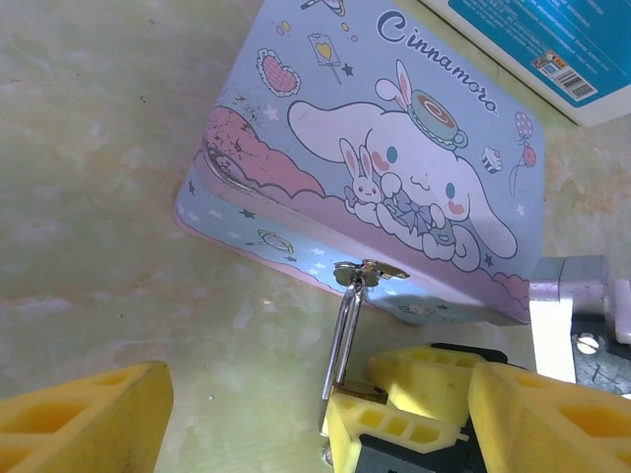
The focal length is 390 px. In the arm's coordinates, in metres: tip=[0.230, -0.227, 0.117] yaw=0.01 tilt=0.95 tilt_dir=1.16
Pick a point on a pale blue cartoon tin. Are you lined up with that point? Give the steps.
Pale blue cartoon tin: pixel (394, 168)
Going straight down, the gripper lands at: (209, 360)
Error right in the picture ≈ 0.050 m
Error up in the picture ≈ 0.079 m
Picture right, in the arm's axes = (cos(yaw), sin(yaw)) = (cos(0.01), sin(0.01)) = (1.000, 0.010)
Picture up, in the arm's axes = (-sin(yaw), cos(yaw)) = (-0.010, 1.000)
Move = error right × picture right + error up × picture up = 0.050 × (1.000, 0.010) + 0.079 × (-0.010, 1.000) = (0.049, 0.080) m
Goal = tip + move = (0.230, -0.227) + (0.049, 0.080) = (0.279, -0.147) m
Length of the move = √(0.049² + 0.080²) = 0.094 m
Lined up (within 0.02 m)? 0.094 ≥ 0.02, so no
